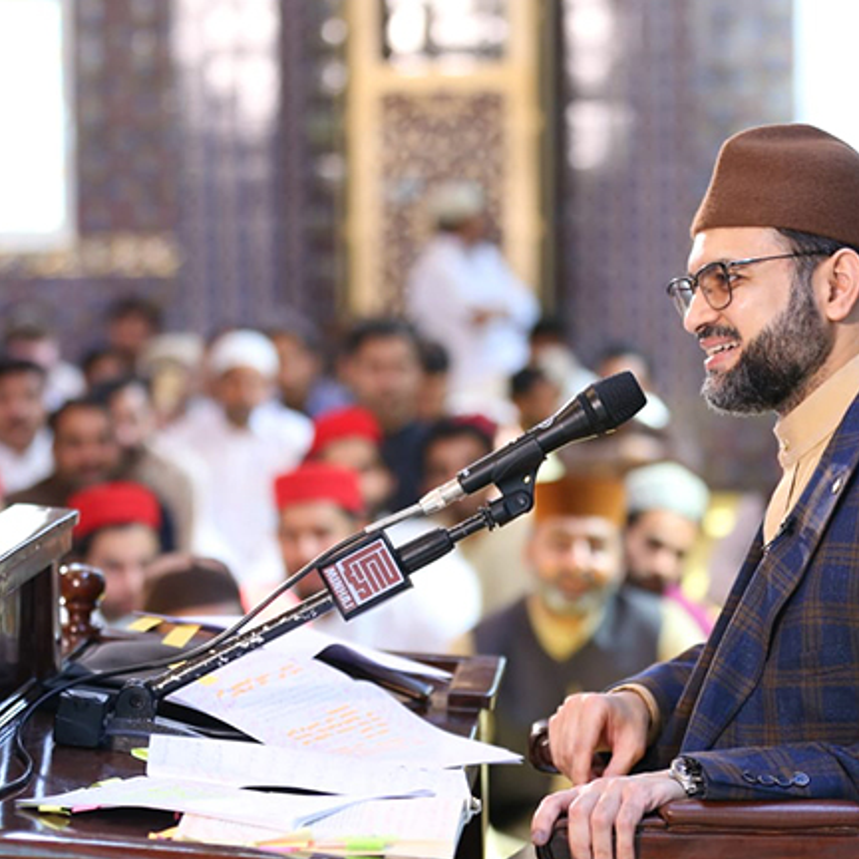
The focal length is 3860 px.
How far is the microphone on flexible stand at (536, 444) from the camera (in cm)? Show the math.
Edge pixels: (414, 510), (640, 384)
True size ≈ 23.6 cm
Apparent size = √((640 - 414)² + (510 - 384)²) = 259 px
Depth = focal length × true size / apparent size = 3860 × 23.6 / 259 = 351.7 cm
